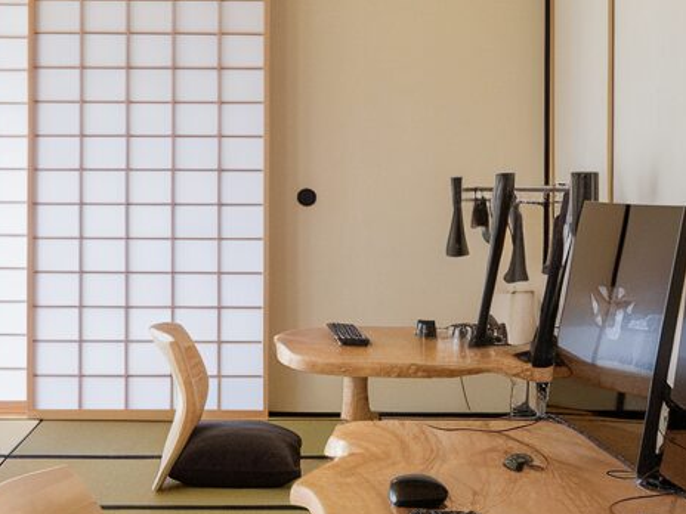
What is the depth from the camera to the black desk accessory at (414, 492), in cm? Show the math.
Edge pixels: (388, 493), (448, 491)
True size across the line of sight ~ 10.2 cm
Size in pixels = sqrt((448 - 388)**2 + (493 - 491)**2) = 60 px
Focal length ~ 1130 px
Distance from the camera = focal length * true size / size in pixels = 1130 * 10.2 / 60 = 192.1 cm
